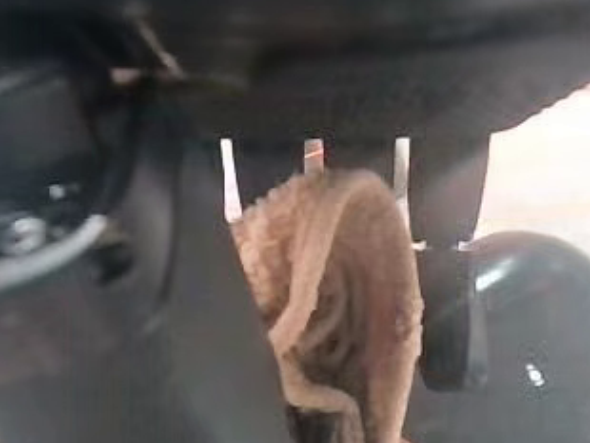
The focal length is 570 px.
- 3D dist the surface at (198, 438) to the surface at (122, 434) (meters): 0.009
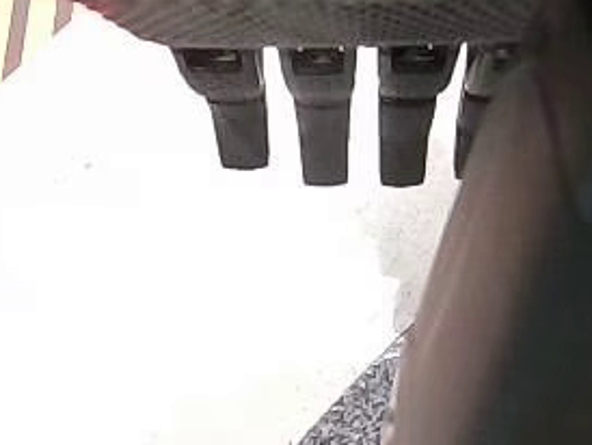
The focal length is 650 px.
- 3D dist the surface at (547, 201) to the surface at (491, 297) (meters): 0.014
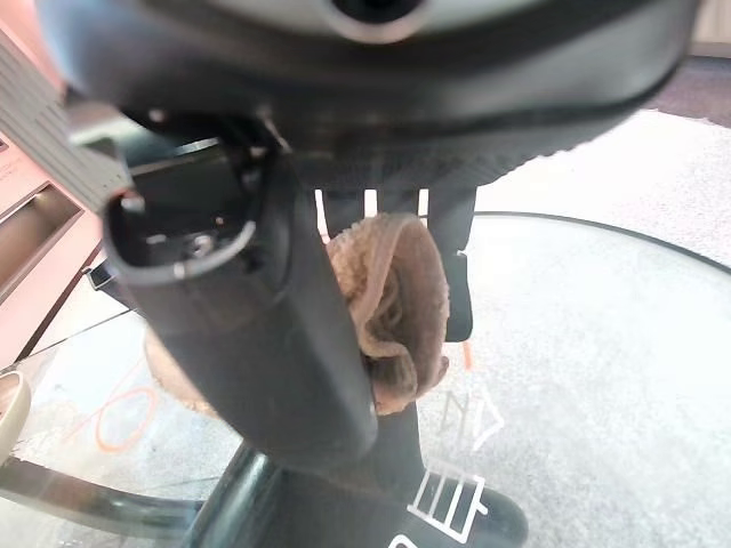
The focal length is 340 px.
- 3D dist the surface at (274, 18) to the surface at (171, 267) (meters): 0.036
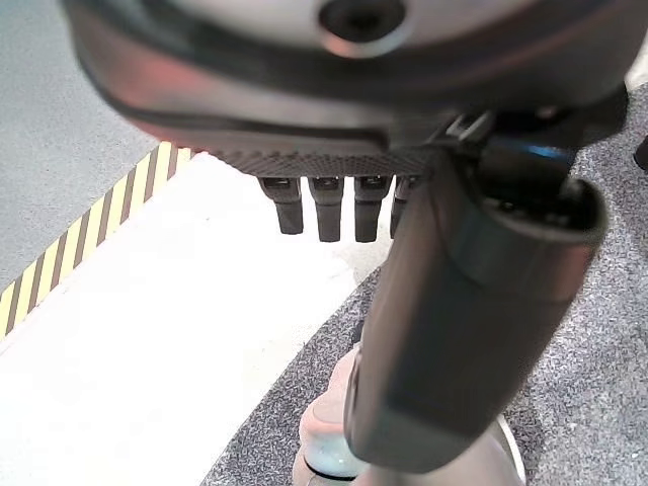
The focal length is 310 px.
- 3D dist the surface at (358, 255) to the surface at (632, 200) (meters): 0.434
